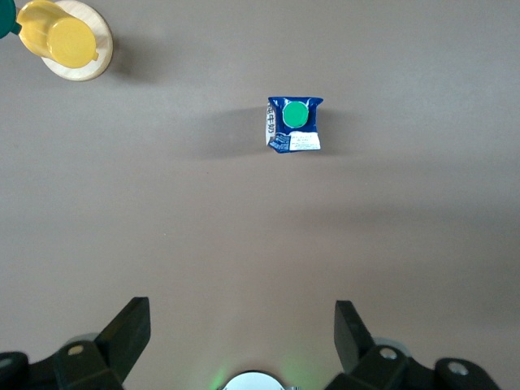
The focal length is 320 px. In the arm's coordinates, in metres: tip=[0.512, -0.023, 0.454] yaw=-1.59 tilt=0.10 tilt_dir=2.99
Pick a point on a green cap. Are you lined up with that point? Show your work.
Green cap: pixel (295, 114)
Where the gripper would land: (260, 186)
Error right in the image: about 0.050 m
Error up in the image: about 0.121 m
Image right, in the arm's axes = (cos(yaw), sin(yaw)) = (cos(-1.59), sin(-1.59)) = (-0.019, -1.000)
Image up, in the arm's axes = (-sin(yaw), cos(yaw)) = (1.000, -0.019)
Move = error right * image right + error up * image up = 0.050 * (-0.019, -1.000) + 0.121 * (1.000, -0.019) = (0.120, -0.052) m
Goal = tip + move = (0.512, -0.023) + (0.120, -0.052) = (0.632, -0.075) m
Distance to move = sqrt(0.120^2 + (-0.052)^2) = 0.131 m
Lined up (within 0.02 m)? 0.131 >= 0.02, so no
